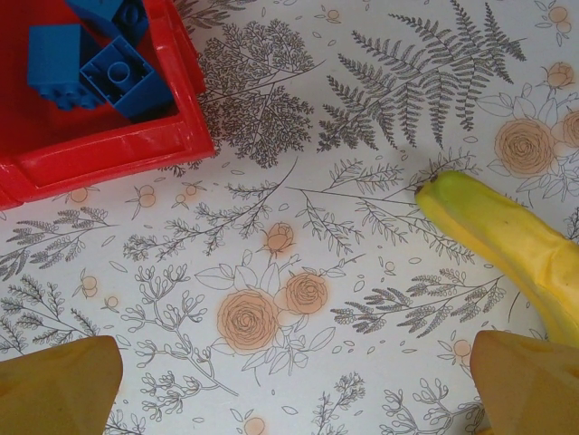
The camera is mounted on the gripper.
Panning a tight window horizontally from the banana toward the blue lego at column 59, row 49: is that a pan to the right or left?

left

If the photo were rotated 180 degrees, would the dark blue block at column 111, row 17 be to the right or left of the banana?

right

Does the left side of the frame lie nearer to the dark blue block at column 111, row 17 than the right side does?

yes

